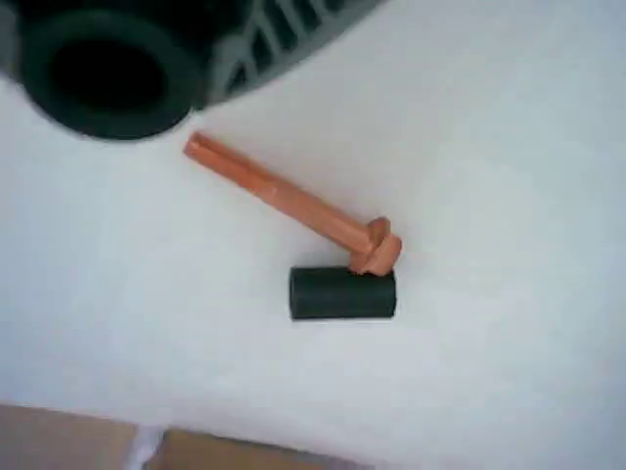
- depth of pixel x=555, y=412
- 22.8 cm
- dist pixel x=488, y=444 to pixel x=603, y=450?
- 6.0 cm
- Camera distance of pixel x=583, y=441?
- 22.8 cm
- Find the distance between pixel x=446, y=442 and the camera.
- 23.1 cm
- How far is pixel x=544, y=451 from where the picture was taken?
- 22.8 cm
